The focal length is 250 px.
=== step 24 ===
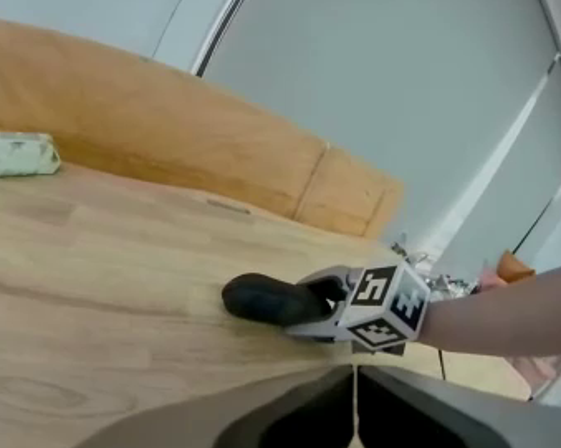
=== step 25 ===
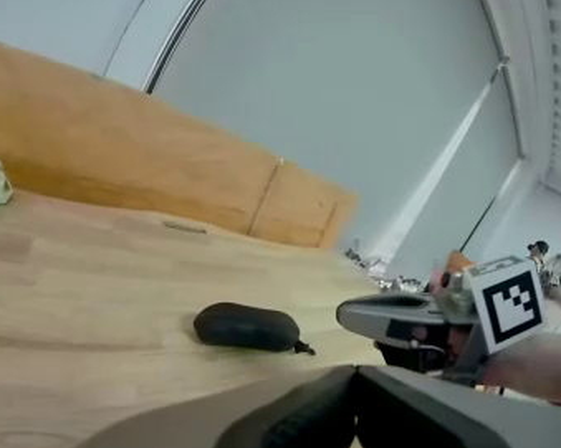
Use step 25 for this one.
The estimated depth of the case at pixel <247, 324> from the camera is 13.8 in.
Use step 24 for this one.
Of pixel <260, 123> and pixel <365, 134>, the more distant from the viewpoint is pixel <365, 134>.
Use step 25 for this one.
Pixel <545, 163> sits 87.0 in from the camera.
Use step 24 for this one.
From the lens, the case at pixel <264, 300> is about 13.1 in away.
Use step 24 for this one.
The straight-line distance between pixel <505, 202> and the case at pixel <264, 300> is 92.4 in.
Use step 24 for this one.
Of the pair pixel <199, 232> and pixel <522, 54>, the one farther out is pixel <522, 54>.
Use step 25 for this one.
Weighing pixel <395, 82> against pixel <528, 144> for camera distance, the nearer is pixel <395, 82>.
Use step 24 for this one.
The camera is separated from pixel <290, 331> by 13.3 in.
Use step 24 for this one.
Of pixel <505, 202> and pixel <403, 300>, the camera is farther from pixel <505, 202>.
